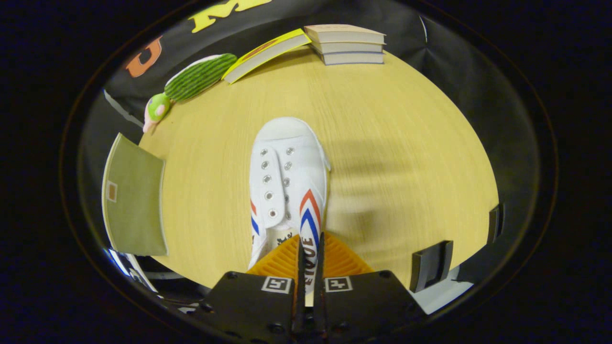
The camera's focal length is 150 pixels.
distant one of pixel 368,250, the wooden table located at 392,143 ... the wooden table located at 392,143
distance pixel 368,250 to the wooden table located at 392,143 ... 16.1 cm
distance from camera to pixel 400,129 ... 19.7 cm
